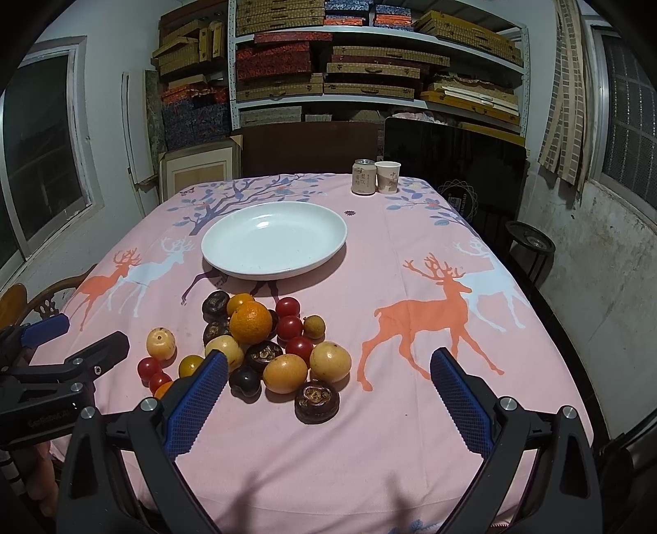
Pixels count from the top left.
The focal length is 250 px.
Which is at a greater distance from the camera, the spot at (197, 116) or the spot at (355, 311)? The spot at (197, 116).
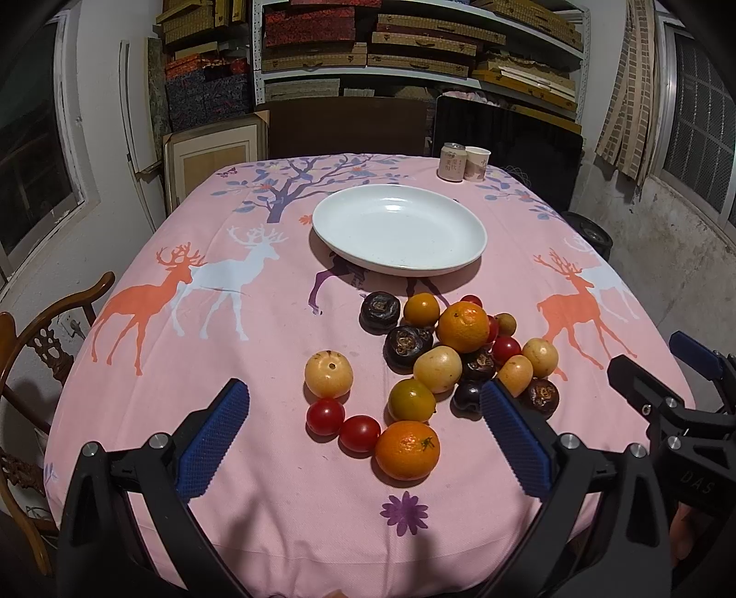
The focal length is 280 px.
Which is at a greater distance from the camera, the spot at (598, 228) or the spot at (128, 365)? The spot at (598, 228).
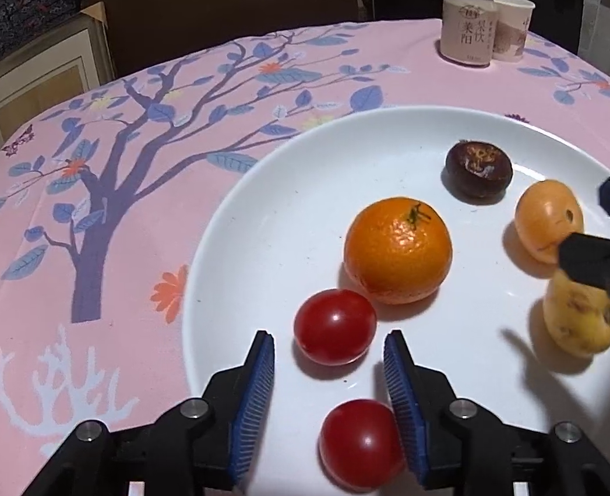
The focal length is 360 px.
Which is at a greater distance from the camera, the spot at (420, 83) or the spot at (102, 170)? The spot at (420, 83).
